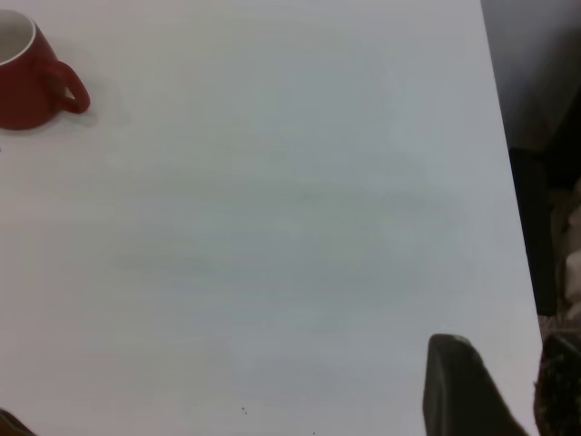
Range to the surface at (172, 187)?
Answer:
52.3 cm
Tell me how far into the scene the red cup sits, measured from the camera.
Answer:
49.2 cm
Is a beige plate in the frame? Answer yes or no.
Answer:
No
